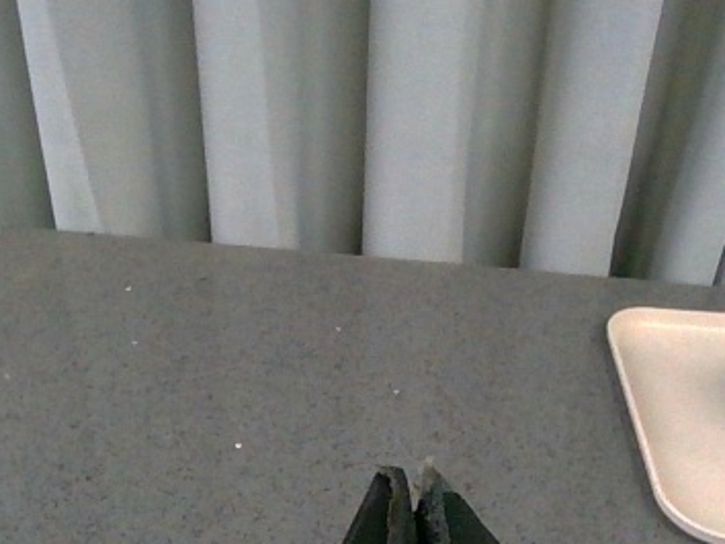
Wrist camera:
The point at (240, 422) or the point at (582, 348), farther from camera?
point at (582, 348)
What's the depth to the point at (537, 29)? Report lengths in m. Leave out the unit.
0.606
Estimate the distance from the camera to the point at (281, 436). Report lengths in m. Leave out the unit.
0.471
How far does the camera sit from the point at (340, 461)? Report lengths in m. Leave out the unit.
0.454
The point at (300, 48) and the point at (1, 369): which of them is farther from the lens?
point at (300, 48)
I need the actual distance from the point at (340, 461) to the point at (300, 48), not the on-screen one. Report lengths in m. Leave out the unit.
0.315
What's the spatial distance between the point at (582, 348) and the point at (281, 436)? Report lengths in m. Leave out the unit.
0.227
